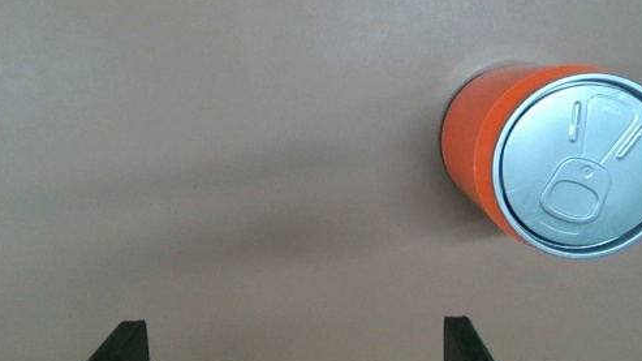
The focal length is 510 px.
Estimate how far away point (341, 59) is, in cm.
64.2
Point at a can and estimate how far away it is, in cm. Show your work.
Location: (565, 153)
Edge pixels: (561, 65), (561, 256)
Size in the image = 256 - 65 = 191 px
Actual size ≈ 17.3 cm
Distance = focal length × actual size / size in the image = 510 × 17.3 / 191 = 46.2 cm
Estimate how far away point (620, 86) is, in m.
0.43
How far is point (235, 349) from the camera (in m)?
0.70
